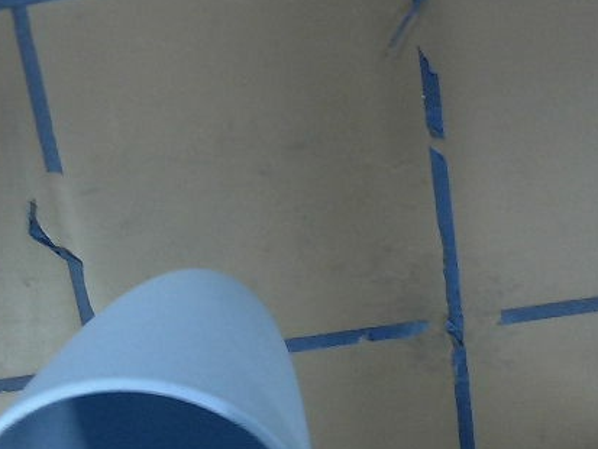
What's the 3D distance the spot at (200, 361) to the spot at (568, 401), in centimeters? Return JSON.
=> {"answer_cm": 37}
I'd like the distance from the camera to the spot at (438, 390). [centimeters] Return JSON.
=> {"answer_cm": 44}
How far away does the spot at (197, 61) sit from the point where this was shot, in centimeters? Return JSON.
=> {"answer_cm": 40}
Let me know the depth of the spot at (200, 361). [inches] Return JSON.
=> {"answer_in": 6}
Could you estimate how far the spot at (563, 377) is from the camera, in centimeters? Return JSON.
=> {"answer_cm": 44}
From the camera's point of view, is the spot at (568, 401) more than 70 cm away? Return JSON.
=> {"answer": false}
